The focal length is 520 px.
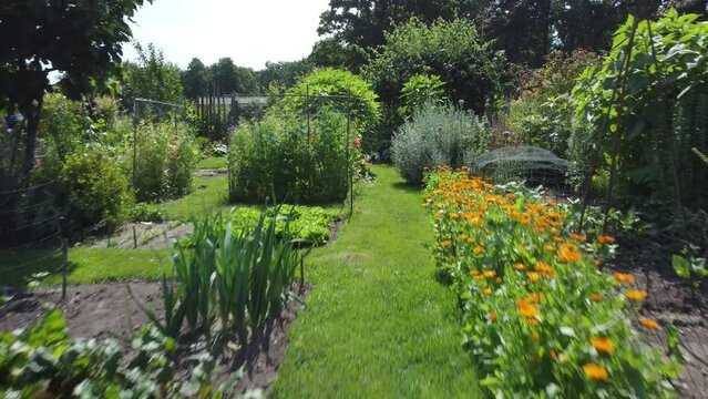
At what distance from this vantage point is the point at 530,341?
7.10ft

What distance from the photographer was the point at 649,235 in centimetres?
462

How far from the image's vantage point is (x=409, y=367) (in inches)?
119

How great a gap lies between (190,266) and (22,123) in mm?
5101

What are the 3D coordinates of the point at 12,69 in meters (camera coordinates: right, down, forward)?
(-4.02, -1.53, 6.15)

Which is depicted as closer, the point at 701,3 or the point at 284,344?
the point at 284,344

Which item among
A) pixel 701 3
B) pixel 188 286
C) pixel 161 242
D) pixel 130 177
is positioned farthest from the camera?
pixel 701 3

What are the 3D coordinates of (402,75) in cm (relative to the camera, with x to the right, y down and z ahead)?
(146, -370, 1565)

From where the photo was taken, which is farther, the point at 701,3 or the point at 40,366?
the point at 701,3

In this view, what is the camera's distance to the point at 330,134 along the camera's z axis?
29.4 ft

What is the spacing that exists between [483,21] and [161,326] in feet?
97.1

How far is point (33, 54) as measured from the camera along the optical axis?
231 inches

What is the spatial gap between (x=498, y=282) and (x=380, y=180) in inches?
333

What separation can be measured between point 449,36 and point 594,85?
11624mm

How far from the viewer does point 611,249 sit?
3.57 metres

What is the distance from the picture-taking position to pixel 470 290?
3.28m

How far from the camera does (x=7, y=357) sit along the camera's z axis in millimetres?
1771

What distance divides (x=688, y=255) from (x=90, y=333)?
14.0 feet

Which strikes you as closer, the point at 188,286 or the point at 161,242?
the point at 188,286

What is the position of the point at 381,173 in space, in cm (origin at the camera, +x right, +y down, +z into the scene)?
(66, -62, 1252)

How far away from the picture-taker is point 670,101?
4.98m

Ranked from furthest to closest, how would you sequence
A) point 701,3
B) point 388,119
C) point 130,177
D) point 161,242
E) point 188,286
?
1. point 701,3
2. point 388,119
3. point 130,177
4. point 161,242
5. point 188,286

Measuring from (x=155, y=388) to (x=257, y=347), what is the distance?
129cm
